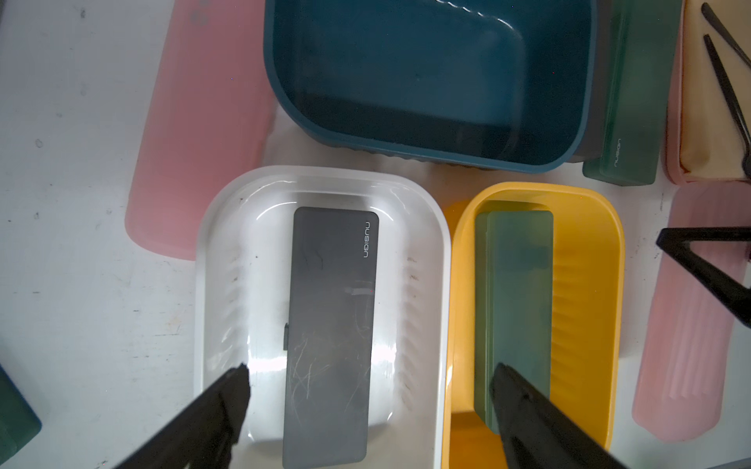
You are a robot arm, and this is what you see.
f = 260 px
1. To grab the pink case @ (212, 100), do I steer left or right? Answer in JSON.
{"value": "left"}
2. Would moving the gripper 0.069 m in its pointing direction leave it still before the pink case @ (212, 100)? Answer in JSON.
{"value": true}
